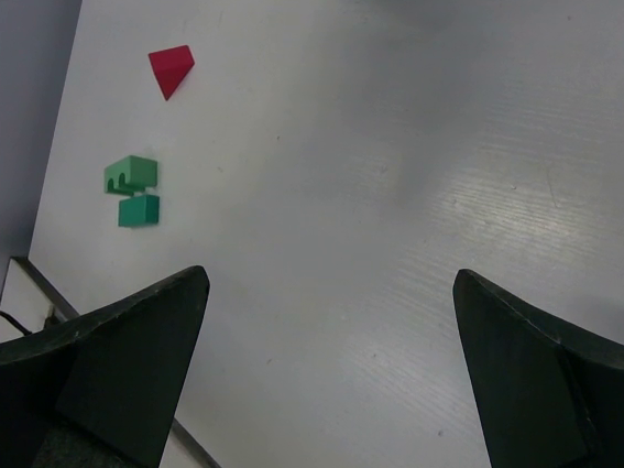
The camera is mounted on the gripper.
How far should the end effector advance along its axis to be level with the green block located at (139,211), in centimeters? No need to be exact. about 22 centimeters
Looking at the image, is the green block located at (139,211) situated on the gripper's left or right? left
